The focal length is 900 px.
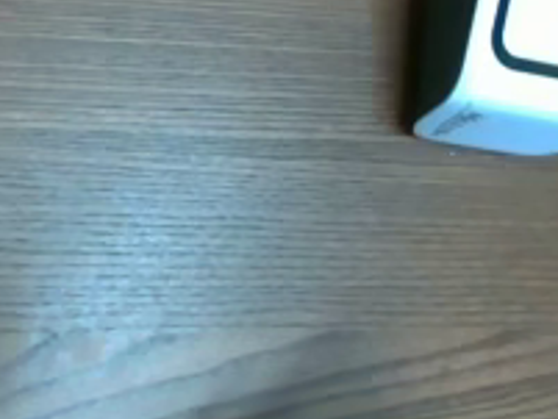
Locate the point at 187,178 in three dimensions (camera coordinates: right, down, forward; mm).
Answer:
(-44, -14, 421)

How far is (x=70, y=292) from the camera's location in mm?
396

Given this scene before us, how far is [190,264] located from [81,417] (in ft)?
0.273

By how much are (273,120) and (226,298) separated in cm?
8.9

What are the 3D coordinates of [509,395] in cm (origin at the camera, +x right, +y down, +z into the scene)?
(11.4, 9.3, 47.0)

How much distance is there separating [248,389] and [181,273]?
6.2cm

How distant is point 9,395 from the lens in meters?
0.382

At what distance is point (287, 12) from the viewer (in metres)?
0.450

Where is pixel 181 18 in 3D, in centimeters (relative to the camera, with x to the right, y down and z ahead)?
(-4.8, -9.2, 43.0)

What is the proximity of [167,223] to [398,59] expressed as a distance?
151mm

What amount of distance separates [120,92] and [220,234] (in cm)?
8.1

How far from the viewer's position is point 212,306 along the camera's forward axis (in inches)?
16.49

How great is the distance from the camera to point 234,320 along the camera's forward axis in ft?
1.385

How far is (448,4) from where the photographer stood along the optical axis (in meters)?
0.442

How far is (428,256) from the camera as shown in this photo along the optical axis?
1.516 ft

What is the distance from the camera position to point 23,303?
38.8cm

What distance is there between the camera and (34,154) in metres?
0.397

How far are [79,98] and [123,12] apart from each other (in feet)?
0.157
